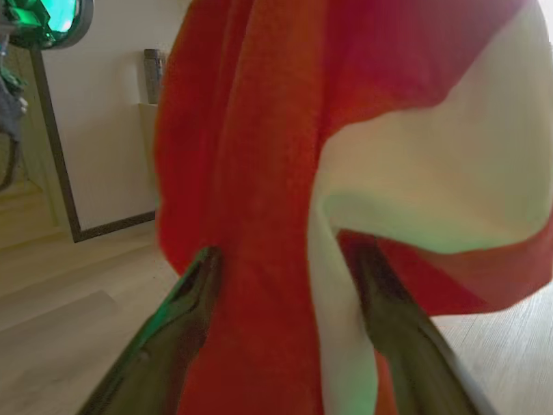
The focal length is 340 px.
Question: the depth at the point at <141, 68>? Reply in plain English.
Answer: The z-distance from the camera to the point at <141, 68> is 1356 mm.

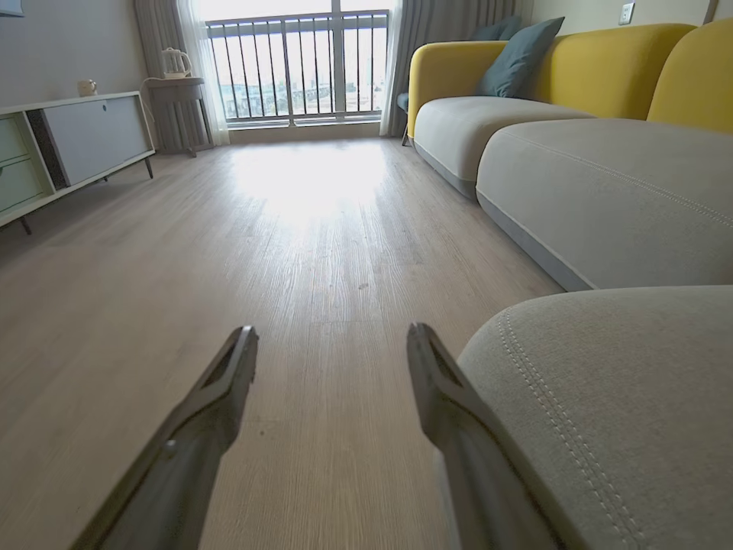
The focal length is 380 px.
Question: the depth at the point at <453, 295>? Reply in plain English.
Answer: The z-distance from the camera to the point at <453, 295> is 1021 mm.

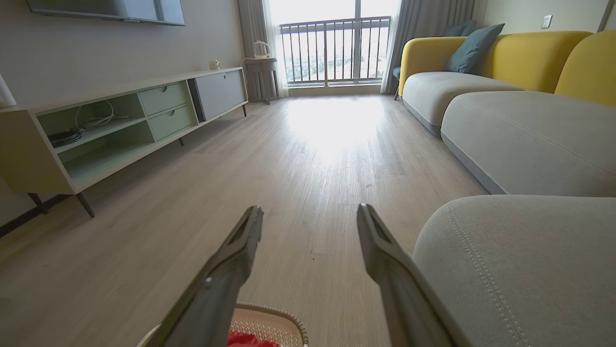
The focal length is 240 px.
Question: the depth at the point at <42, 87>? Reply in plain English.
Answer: The z-distance from the camera to the point at <42, 87> is 1135 mm.

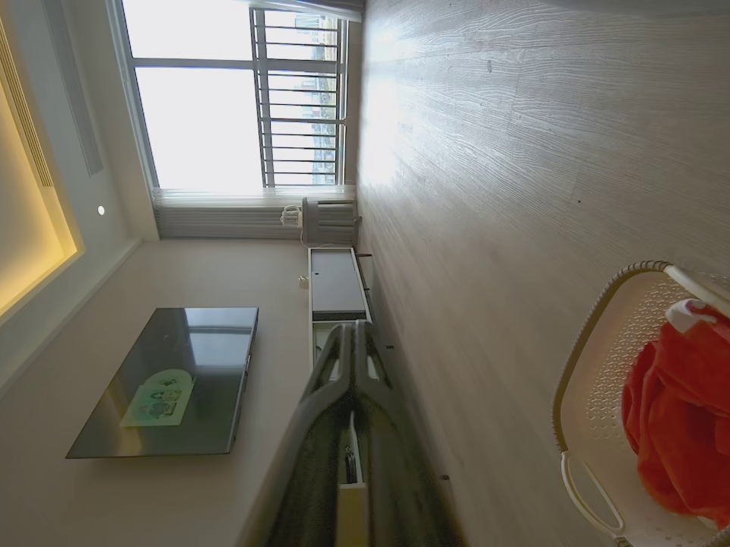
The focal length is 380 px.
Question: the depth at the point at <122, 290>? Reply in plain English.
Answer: The z-distance from the camera to the point at <122, 290> is 3053 mm.

